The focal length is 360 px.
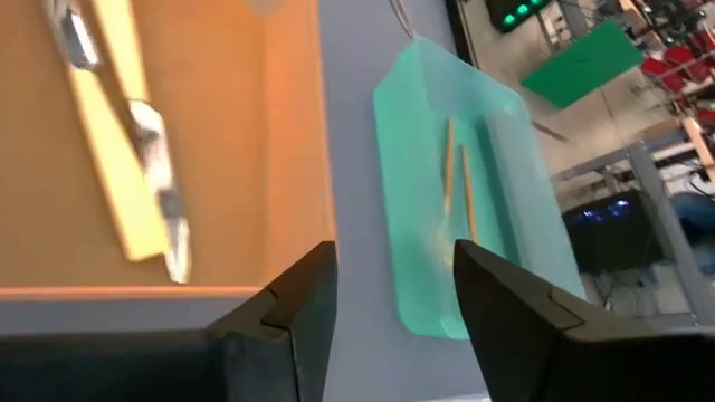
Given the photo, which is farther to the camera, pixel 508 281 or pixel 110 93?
pixel 110 93

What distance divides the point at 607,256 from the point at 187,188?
2.76 metres

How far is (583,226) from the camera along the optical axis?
8.058 ft

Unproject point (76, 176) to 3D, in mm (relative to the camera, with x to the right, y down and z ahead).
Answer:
(-143, -12, 183)

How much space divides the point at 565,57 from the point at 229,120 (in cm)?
319.7

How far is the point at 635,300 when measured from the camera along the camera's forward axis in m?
2.46

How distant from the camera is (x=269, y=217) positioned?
0.24m

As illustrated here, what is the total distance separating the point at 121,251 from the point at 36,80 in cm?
10.0

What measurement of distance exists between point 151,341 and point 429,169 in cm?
26.2

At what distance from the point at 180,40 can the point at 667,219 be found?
286.5cm

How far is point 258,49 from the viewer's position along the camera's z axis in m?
0.28

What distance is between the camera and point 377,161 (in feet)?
1.08

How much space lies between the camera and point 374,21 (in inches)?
15.85

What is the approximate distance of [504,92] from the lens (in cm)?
39.4

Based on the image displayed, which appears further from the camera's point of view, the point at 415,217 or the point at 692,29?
the point at 692,29

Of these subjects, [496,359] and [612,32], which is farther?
[612,32]

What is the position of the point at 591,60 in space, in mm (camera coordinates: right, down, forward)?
(1838, -1088, 2794)

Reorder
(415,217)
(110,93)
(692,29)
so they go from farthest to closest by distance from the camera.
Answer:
1. (692,29)
2. (415,217)
3. (110,93)

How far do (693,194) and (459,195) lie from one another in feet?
8.92

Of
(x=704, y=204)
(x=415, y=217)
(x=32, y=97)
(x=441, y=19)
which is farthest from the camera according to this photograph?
(x=704, y=204)

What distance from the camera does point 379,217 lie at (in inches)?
12.05

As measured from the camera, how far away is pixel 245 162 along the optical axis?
245 mm

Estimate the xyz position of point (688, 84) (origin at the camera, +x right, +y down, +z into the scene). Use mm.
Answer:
(2834, -987, 3050)
